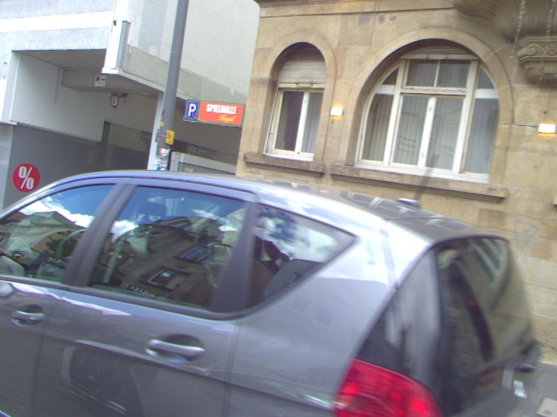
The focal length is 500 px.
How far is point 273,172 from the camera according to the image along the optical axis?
7805mm

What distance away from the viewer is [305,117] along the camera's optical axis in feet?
25.9

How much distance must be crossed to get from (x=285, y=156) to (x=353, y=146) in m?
1.32

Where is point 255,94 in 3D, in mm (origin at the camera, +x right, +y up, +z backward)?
(-355, 1770, -8111)

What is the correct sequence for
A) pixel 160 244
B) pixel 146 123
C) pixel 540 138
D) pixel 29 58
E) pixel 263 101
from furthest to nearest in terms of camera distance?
pixel 146 123 → pixel 29 58 → pixel 263 101 → pixel 540 138 → pixel 160 244

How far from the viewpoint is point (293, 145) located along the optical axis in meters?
8.73

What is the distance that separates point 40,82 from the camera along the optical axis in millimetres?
12583

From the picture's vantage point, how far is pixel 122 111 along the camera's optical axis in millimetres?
14748

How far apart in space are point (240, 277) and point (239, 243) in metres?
1.87

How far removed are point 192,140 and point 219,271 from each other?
14169 mm

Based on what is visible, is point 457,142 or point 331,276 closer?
point 331,276

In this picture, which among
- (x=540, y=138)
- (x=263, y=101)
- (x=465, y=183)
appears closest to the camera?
(x=540, y=138)

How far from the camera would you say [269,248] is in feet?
5.53

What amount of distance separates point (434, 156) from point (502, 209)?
1.57m

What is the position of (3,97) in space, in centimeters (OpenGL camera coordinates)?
(-621, 242, -1202)

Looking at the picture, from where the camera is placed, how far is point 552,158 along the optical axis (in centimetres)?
549

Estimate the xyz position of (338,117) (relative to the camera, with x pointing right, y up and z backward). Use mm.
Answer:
(873, 1267, -7177)

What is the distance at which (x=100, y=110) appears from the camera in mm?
14107

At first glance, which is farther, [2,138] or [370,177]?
[2,138]

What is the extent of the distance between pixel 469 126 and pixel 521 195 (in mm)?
1187

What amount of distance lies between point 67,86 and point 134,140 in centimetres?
391

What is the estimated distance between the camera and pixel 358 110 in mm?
7098

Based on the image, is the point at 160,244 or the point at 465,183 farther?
the point at 465,183
